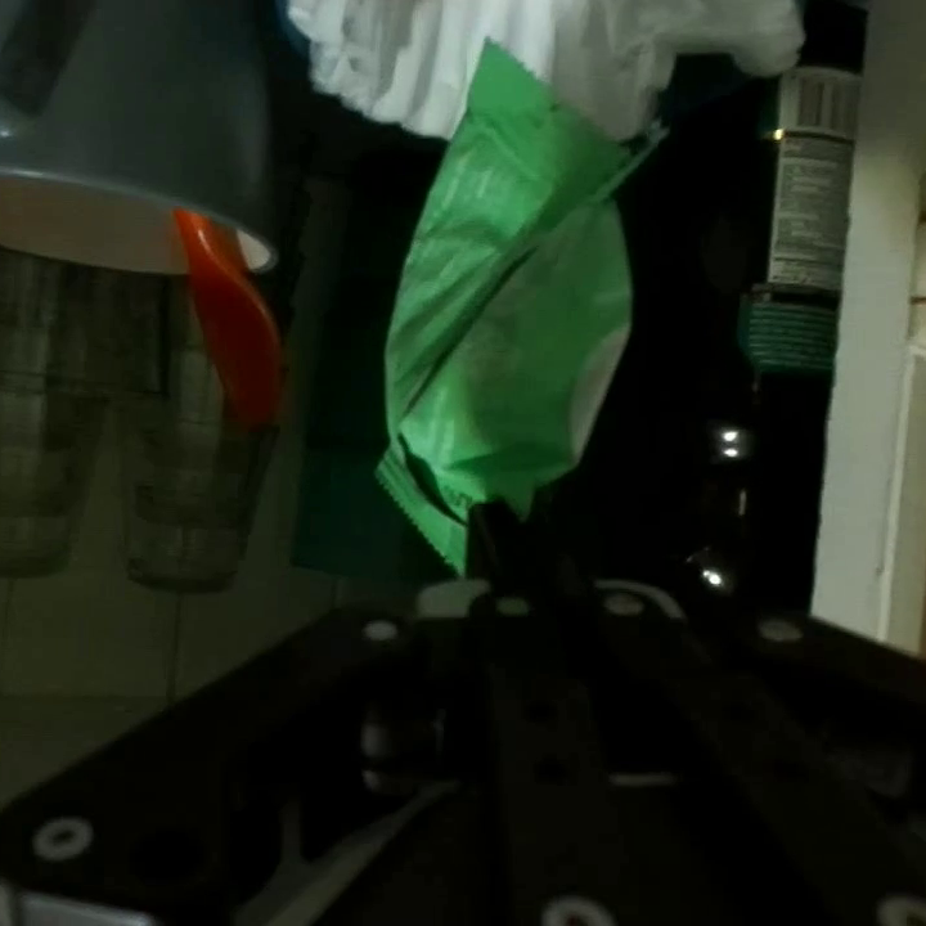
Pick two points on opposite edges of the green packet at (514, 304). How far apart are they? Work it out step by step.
Actual size ~ 7.5 cm
Endpoints: (431, 543), (581, 115)
Size in pixels = sqrt((581 - 431)**2 + (543 - 115)**2) = 454 px
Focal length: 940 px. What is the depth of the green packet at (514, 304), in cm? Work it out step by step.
Distance from the camera = focal length * actual size / size in pixels = 940 * 7.5 / 454 = 15.5 cm
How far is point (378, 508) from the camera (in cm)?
43.5
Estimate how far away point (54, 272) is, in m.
0.366
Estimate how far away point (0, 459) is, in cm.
39.4
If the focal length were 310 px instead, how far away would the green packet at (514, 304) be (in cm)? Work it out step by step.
Distance from the camera = focal length * actual size / size in pixels = 310 * 7.5 / 454 = 5.1 cm
